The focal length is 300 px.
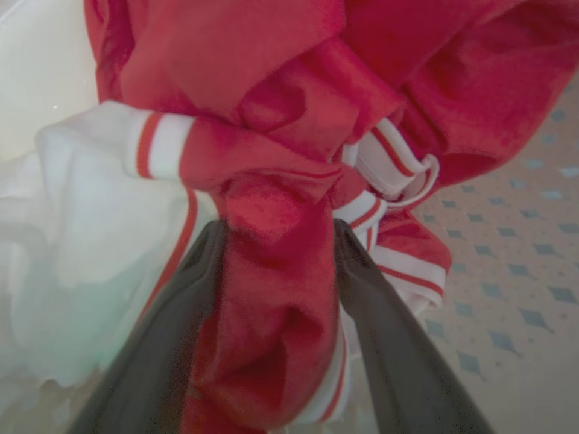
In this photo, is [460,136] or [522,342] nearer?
[460,136]

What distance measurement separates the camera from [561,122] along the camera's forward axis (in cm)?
20.2

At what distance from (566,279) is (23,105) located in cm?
39.3

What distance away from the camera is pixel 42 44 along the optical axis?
5.36 inches

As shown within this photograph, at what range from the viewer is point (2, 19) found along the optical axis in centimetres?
12.6

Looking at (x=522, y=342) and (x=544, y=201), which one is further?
(x=522, y=342)

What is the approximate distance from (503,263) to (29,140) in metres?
0.315

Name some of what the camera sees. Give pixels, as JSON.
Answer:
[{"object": "red clothing", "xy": [274, 181]}]

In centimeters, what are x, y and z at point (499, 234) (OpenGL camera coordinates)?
(15.6, -1.3, -21.7)

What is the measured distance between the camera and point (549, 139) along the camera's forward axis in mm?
205

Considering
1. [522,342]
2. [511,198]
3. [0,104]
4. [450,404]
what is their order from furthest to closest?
[522,342] → [511,198] → [0,104] → [450,404]

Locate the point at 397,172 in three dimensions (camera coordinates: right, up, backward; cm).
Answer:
(3.9, 1.6, -10.7)

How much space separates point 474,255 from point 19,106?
0.968 ft

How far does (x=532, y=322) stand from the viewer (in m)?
0.233

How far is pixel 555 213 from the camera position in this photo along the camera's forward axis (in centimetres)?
22.3

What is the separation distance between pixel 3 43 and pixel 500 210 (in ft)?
1.035

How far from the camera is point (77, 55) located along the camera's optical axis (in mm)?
140

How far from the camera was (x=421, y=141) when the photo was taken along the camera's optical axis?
4.20 inches
